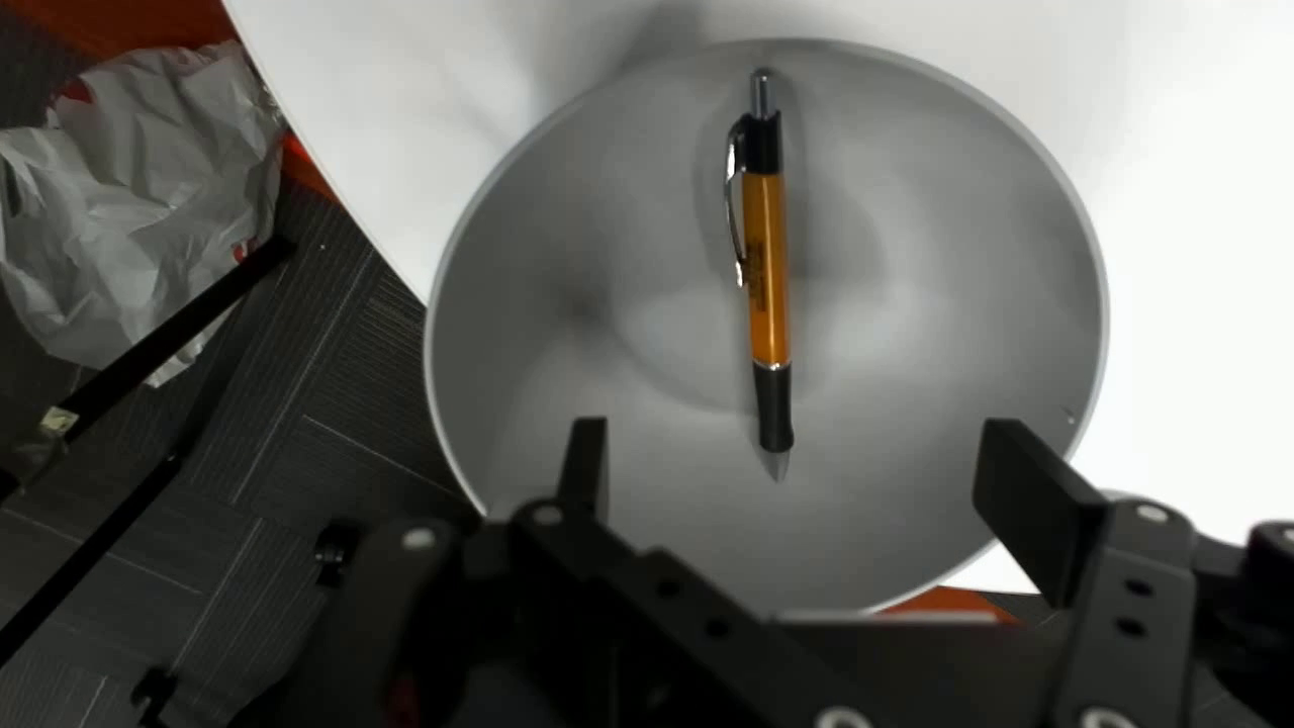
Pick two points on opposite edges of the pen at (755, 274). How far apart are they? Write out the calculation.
Real size ≈ 1.6 cm
Edge pixels: (737, 275), (786, 273)
Size in the image = √((786 - 737)² + (275 - 273)²) = 49 px
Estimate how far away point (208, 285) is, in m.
0.903
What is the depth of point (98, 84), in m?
0.755
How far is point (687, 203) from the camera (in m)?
0.229
